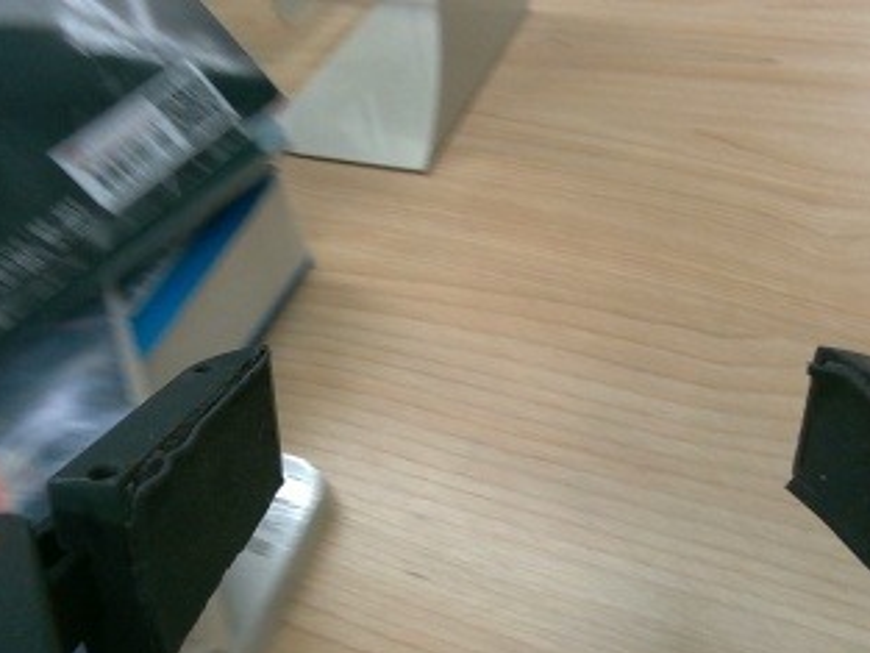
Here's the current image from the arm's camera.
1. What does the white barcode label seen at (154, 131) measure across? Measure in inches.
approximately 0.8 inches
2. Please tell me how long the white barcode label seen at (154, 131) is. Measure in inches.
approximately 1.7 inches
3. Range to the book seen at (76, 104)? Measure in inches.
approximately 5.8 inches
